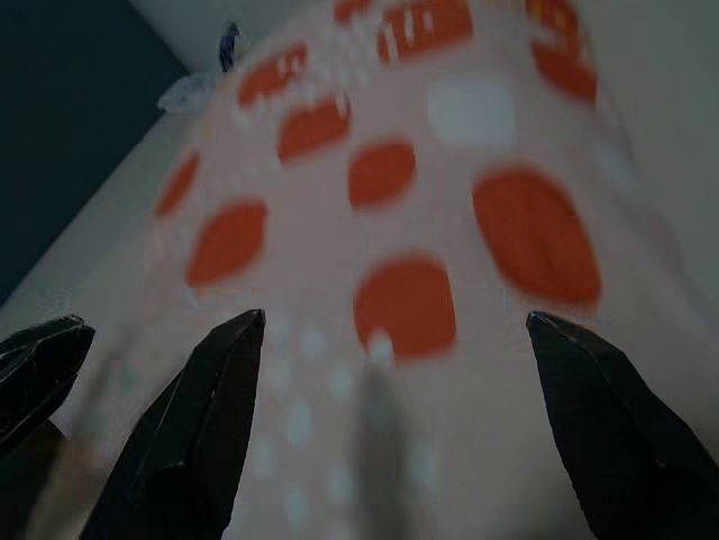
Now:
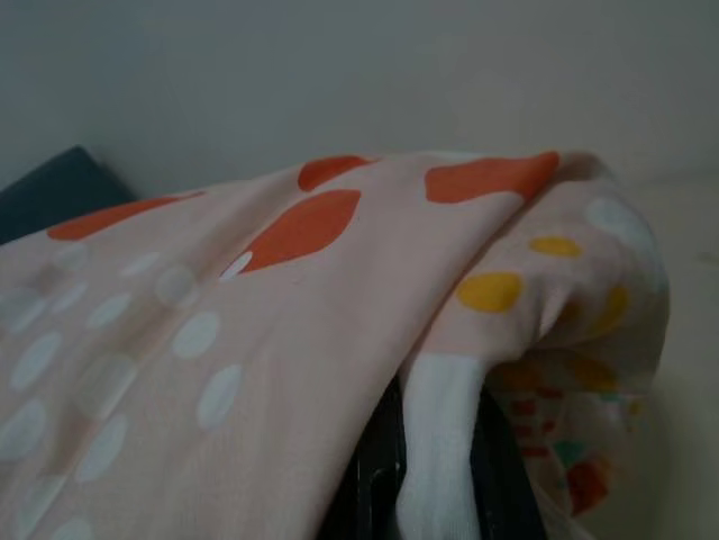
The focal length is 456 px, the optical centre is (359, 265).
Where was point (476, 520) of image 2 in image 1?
on the gripper
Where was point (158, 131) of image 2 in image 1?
out of view
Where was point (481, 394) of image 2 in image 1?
on the gripper
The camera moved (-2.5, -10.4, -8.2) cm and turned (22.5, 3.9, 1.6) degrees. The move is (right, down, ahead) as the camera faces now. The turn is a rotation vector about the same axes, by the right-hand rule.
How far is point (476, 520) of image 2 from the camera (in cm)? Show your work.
In image 1: it moves with the camera, so can't triangulate
Depth ≈ 6.4 cm
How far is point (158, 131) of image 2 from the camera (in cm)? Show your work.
In image 1: out of view, so can't triangulate
Depth ≈ 86.6 cm
